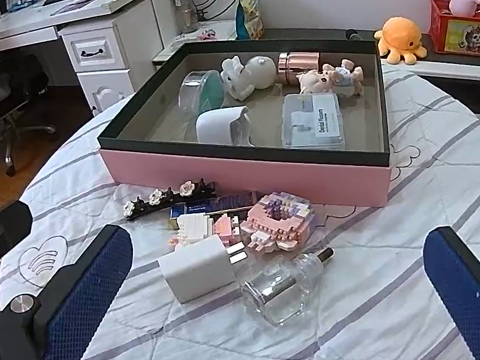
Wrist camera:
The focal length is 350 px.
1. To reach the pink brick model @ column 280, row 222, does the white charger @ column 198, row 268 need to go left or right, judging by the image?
Right
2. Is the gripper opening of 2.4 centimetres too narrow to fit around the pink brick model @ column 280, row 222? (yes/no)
Yes
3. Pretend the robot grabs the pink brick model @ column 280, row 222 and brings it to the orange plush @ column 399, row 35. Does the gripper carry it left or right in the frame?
Right
